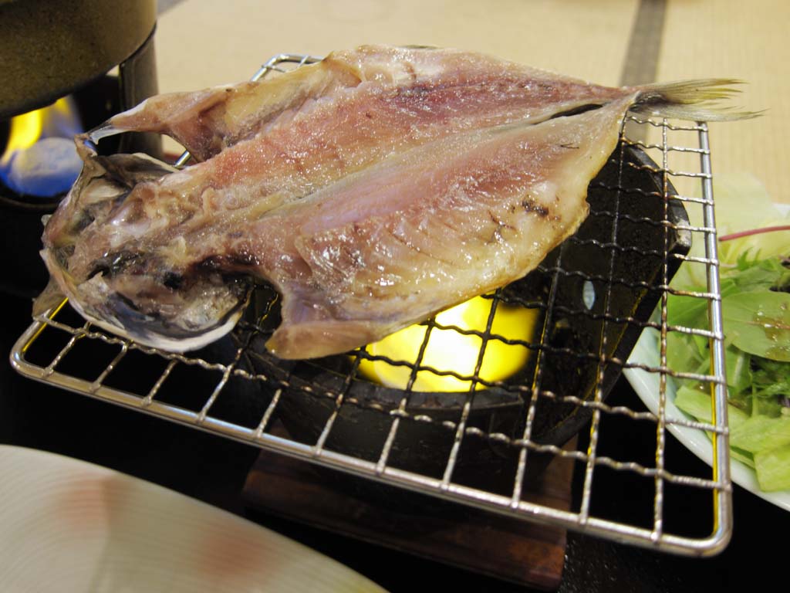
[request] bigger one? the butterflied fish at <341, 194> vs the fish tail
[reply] the butterflied fish
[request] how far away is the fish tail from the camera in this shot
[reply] ~20.8cm
